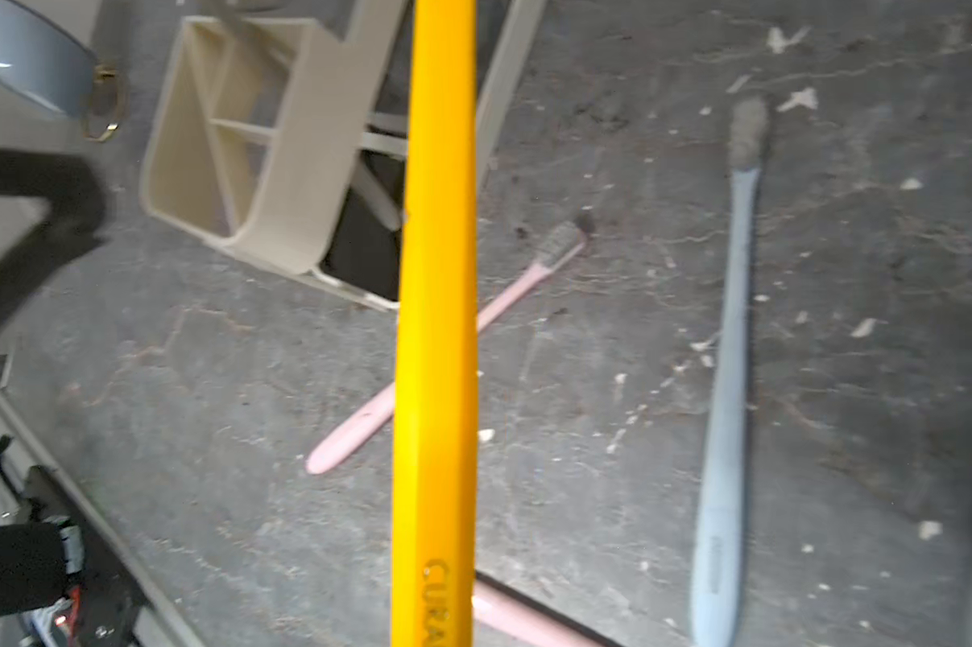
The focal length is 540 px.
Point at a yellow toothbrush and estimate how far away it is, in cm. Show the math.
Location: (431, 463)
Edge pixels: (396, 394), (476, 395)
Size in the image = sqrt((476 - 396)^2 + (395 - 394)^2) = 80 px
Real size ≈ 1.0 cm
Depth = focal length * real size / size in the image = 540 * 1.0 / 80 = 6.8 cm
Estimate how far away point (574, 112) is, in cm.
24.2
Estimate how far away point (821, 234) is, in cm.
18.9
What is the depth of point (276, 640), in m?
0.314
